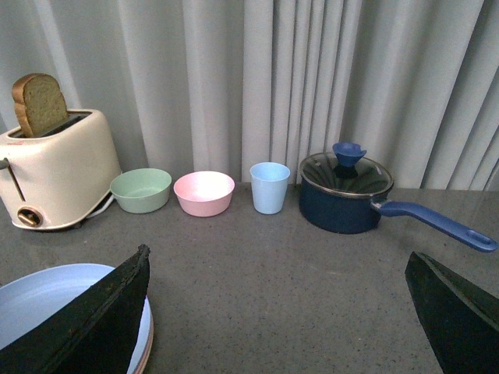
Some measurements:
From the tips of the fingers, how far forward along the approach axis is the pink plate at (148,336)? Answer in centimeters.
around 12.9 cm
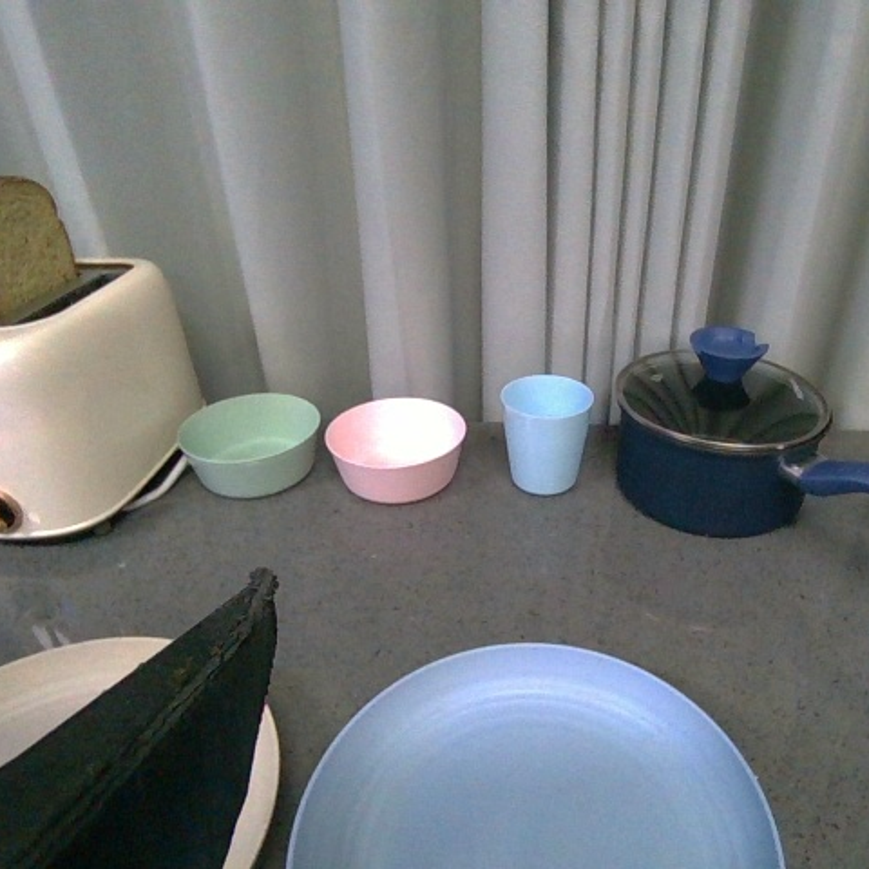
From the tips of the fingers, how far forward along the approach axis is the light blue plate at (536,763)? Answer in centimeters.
around 17.2 cm
